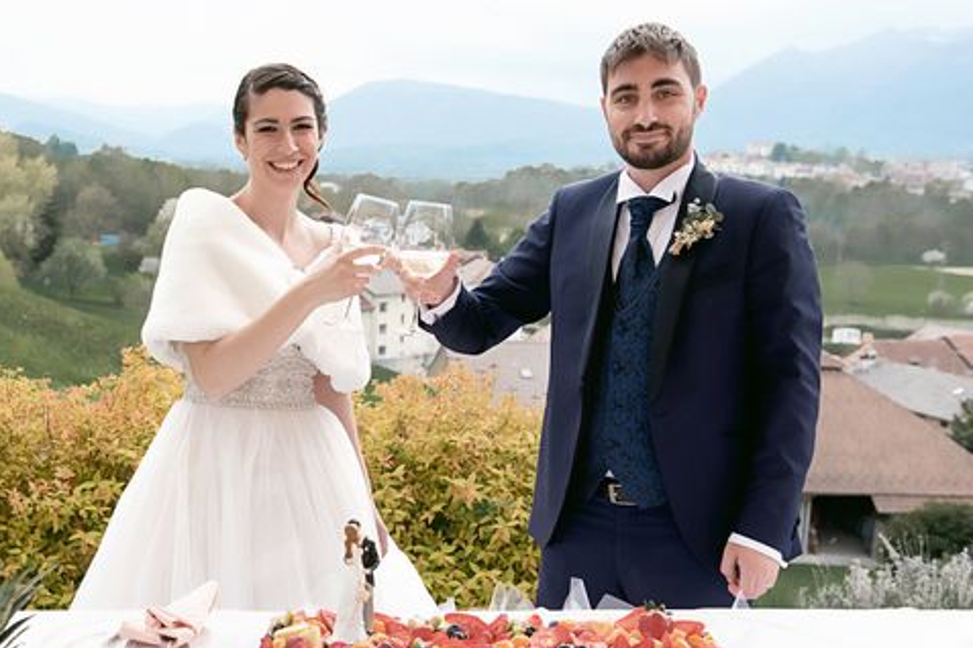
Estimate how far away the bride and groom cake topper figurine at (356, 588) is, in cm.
204.7
